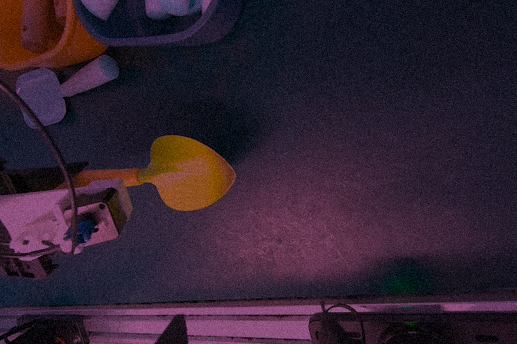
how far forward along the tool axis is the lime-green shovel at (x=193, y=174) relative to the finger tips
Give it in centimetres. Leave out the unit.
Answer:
15.1
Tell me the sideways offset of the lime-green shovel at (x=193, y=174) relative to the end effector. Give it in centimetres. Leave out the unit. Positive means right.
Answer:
-5.4
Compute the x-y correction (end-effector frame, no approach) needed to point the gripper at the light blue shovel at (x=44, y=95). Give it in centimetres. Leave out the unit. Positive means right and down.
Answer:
(-29.2, -3.1)
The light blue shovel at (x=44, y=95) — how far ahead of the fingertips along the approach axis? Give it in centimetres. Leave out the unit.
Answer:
31.7
